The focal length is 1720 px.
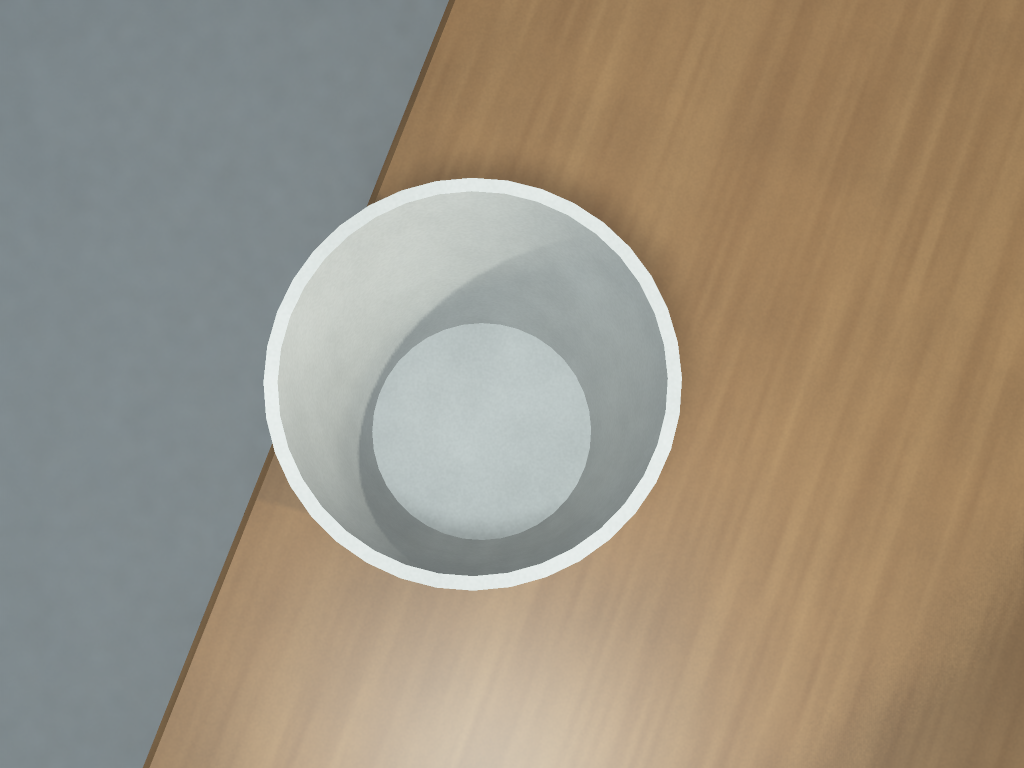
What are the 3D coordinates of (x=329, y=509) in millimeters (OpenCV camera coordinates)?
(-39, 27, 366)

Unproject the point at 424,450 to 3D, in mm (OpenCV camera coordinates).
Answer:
(-22, 17, 442)

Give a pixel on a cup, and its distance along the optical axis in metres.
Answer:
[472, 384], 0.445 metres

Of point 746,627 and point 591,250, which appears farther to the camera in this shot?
point 746,627

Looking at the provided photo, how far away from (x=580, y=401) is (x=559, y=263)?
57 mm

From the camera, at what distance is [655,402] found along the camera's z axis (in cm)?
37.5

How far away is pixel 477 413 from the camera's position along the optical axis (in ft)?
1.455

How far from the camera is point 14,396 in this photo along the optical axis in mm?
1304

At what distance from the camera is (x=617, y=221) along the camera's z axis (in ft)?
1.495

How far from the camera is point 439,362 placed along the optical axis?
446 mm

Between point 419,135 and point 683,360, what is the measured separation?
93 millimetres

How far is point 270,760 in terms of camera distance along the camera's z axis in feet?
1.422

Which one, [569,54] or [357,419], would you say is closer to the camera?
[357,419]

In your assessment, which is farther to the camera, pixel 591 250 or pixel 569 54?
pixel 569 54

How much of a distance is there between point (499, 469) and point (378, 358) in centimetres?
4.2

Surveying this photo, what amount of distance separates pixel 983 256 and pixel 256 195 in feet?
3.082

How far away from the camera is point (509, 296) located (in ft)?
1.402

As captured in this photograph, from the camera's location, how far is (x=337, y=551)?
44.2cm
